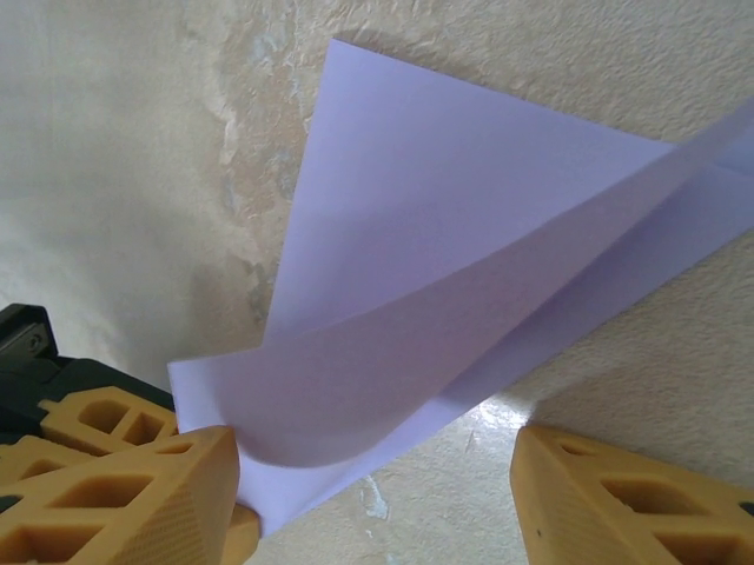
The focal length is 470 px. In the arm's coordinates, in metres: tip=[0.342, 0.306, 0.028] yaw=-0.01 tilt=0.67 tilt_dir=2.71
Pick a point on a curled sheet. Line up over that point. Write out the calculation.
Curled sheet: at (471, 236)
Spot straight below the gripper: (394, 433)
Gap right in the picture ≈ 0.014 m
Gap up in the picture ≈ 0.042 m
Picture right, in the arm's axes = (cos(yaw), sin(yaw)) = (cos(-0.01), sin(-0.01)) = (1.000, -0.010)
Picture up, in the arm's axes = (-sin(yaw), cos(yaw)) = (0.010, 1.000)
Move = gap right × picture right + gap up × picture up = 0.014 × (1.000, -0.010) + 0.042 × (0.010, 1.000) = (0.014, 0.042) m
New position = tip + move = (0.342, 0.306) + (0.014, 0.042) = (0.356, 0.348) m
Length of the move = √(0.014² + 0.042²) = 0.044 m
Lined up to begin with (within 0.02 m)? 0.044 ≥ 0.02, so no
